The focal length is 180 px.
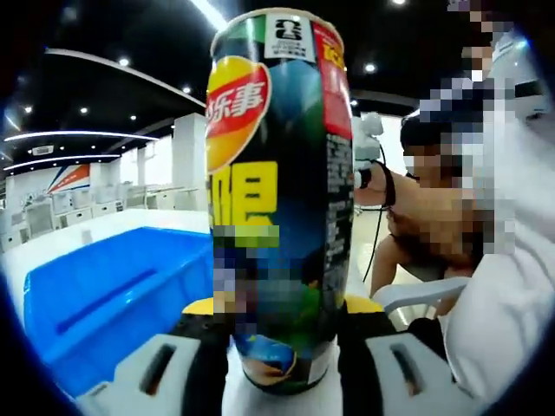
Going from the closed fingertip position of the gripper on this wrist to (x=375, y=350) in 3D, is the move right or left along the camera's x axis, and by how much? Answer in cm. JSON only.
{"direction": "right", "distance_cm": 3.7}

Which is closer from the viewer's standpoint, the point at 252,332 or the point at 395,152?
the point at 252,332

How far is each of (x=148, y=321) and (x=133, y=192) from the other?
8.886ft

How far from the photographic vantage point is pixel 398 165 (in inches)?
147.98

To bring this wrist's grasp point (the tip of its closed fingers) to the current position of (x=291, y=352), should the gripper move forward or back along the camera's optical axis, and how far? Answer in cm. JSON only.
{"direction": "back", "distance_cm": 6.0}

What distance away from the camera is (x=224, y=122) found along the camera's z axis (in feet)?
0.186

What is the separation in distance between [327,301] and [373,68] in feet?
11.748

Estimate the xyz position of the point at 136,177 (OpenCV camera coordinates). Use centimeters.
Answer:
(-479.5, -110.4, 445.9)

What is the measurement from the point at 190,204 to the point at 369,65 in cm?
443.4

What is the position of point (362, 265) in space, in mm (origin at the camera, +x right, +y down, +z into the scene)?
(857, 589, 1777)

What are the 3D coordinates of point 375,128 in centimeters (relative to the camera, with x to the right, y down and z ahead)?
(13.1, -11.6, 21.5)

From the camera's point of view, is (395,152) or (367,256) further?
(395,152)

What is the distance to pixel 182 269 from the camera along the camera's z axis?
0.385 feet

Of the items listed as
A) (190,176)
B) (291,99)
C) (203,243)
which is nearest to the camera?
(291,99)

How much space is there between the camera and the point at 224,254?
6.3 centimetres

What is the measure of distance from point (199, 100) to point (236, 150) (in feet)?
14.087

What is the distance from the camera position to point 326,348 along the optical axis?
0.235 feet

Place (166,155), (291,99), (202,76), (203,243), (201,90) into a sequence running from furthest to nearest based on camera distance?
(166,155) → (201,90) → (202,76) → (203,243) → (291,99)

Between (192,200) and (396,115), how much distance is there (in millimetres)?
5512

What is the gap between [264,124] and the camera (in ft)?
0.174

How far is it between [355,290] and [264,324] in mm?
173

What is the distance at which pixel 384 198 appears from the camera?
28.1cm

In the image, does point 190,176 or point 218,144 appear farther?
point 190,176

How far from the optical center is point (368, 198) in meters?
0.278

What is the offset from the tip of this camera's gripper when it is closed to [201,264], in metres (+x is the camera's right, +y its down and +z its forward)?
(-0.069, -0.003, 0.020)

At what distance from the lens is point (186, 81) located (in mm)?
2382

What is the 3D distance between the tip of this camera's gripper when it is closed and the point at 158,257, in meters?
0.207
